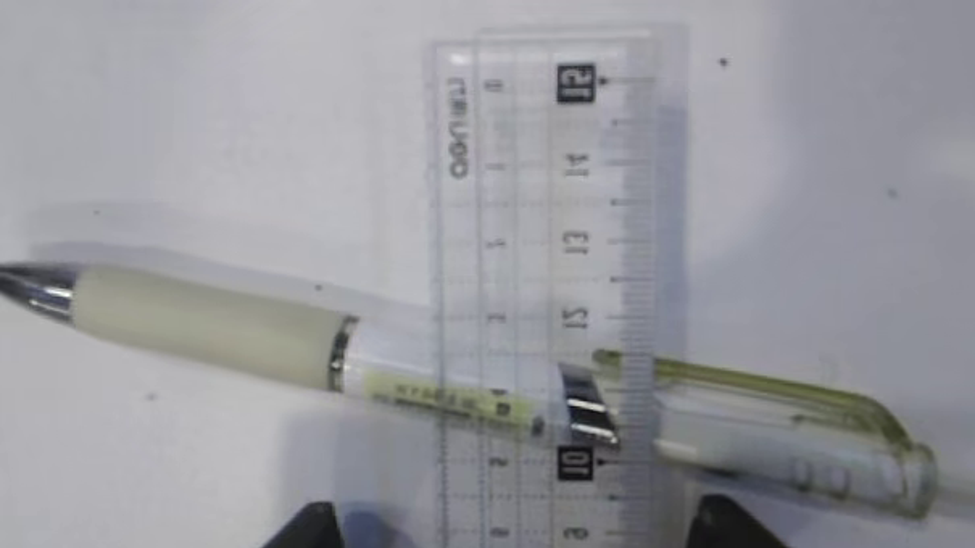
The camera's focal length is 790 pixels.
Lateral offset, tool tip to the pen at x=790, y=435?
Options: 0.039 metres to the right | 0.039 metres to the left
0.039 metres to the right
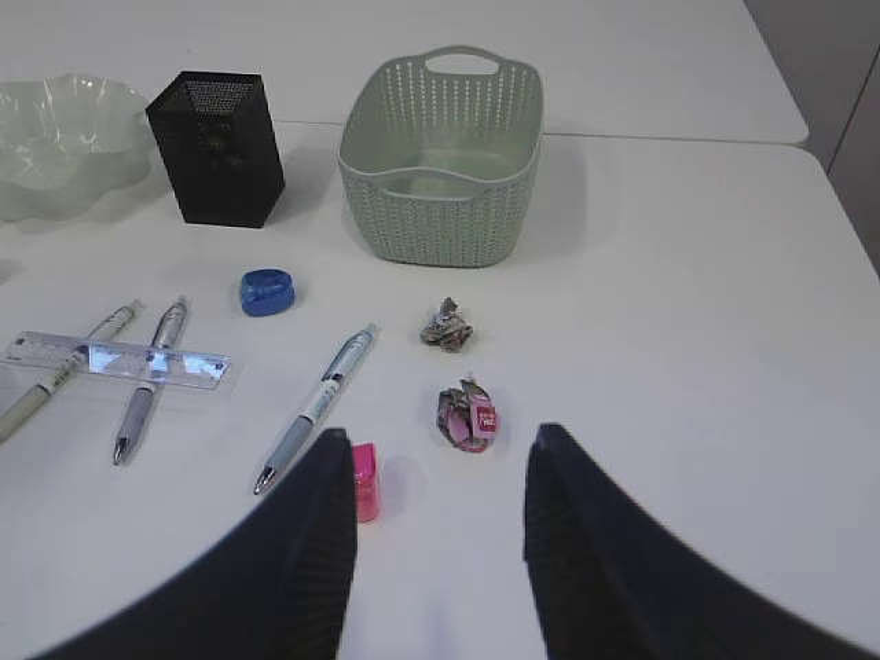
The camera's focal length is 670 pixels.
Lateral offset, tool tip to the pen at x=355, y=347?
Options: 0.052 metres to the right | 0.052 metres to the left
0.052 metres to the left
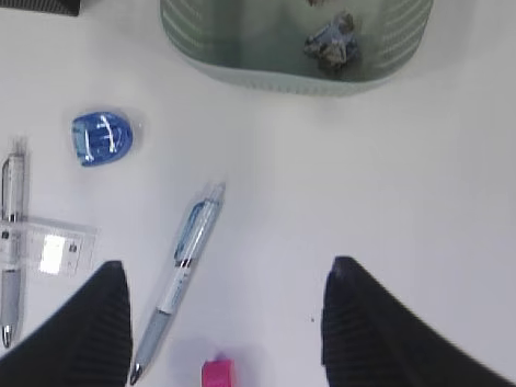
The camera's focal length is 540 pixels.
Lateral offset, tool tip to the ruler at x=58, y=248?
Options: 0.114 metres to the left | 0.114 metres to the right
0.114 metres to the left
